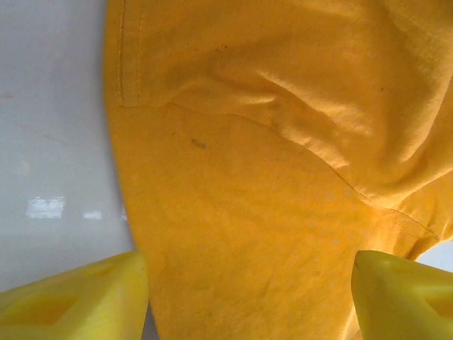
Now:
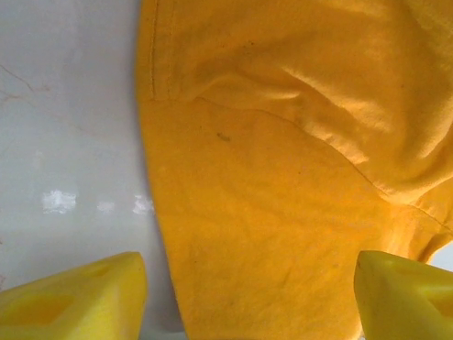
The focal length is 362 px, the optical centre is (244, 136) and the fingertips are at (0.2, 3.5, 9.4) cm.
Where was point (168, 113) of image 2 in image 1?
[138, 119]
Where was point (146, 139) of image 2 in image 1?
[116, 147]
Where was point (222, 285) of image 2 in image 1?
[200, 296]
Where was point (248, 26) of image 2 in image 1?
[221, 28]
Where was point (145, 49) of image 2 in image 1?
[112, 53]
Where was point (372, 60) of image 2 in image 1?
[350, 62]
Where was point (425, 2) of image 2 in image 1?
[401, 3]
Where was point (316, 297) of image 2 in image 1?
[298, 306]
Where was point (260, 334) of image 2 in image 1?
out of view
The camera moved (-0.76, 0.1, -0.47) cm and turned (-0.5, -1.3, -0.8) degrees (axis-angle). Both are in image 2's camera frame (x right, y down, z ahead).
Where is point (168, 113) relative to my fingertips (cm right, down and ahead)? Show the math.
In image 1: (138, 119)
Lens distortion: small
With the camera's turn undone = (138, 119) rotated by (0.5, 1.3, 0.8) degrees = (147, 115)
Shift in x = 147 - 168 = -21 px
Pixels from centre = 147 - 244 = -97 px
Depth = (focal length * move right - pixels from centre * move ahead) / shift = (362 * (-0.76) - (-97) * (-0.47)) / (-21) = (-275.12 - 45.59) / (-21) = -320.71 / (-21) = 15.3 cm
Right of the camera = (x - centre x) * depth / focal length = (168 - 244) * 15.3 / 362 = -3.2 cm
Down from the camera = (y - centre y) * depth / focal length = (113 - 136) * 15.3 / 362 = -1.0 cm
Offset = (right, down, depth) - fingertips = (-3.2, -1.0, 15.3) - (0.2, 3.5, 9.4) = (-3.4, -4.5, 5.9) cm
If I closed now, would that point be between the fingertips? no
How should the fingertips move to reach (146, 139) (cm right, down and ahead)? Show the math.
In image 1: (116, 147)
Lens distortion: small
With the camera's turn undone = (116, 147) rotated by (0.5, 1.3, 0.8) degrees = (125, 142)
Shift in x = 125 - 146 = -21 px
Pixels from centre = 125 - 244 = -119 px
Depth = (focal length * move right - pixels from centre * move ahead) / shift = (362 * (-0.76) - (-119) * (-0.47)) / (-21) = (-275.12 - 55.93) / (-21) = -331.05 / (-21) = 15.8 cm
Right of the camera = (x - centre x) * depth / focal length = (146 - 244) * 15.8 / 362 = -4.3 cm
Down from the camera = (y - centre y) * depth / focal length = (139 - 136) * 15.8 / 362 = 0.1 cm
Offset = (right, down, depth) - fingertips = (-4.3, 0.1, 15.8) - (0.2, 3.5, 9.4) = (-4.5, -3.4, 6.4) cm
If I closed now, would that point be between the fingertips? no
